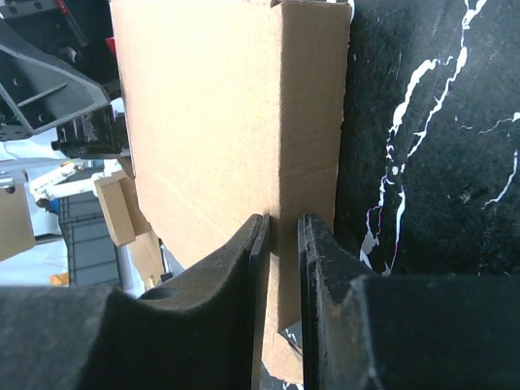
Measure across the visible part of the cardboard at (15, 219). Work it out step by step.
Physical size ≈ 19.7 cm
Edge pixels: (15, 186), (15, 254)
Apparent size = 254 − 186 = 68 px
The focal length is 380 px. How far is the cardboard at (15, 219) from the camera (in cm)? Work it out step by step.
Distance from the camera = focal length × physical size / apparent size = 380 × 19.7 / 68 = 110.1 cm
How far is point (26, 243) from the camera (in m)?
1.132
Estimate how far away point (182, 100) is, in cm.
19.0
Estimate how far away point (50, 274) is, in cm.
253.6
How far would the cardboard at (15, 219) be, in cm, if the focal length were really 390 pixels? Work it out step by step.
Distance from the camera = focal length × physical size / apparent size = 390 × 19.7 / 68 = 113.0 cm
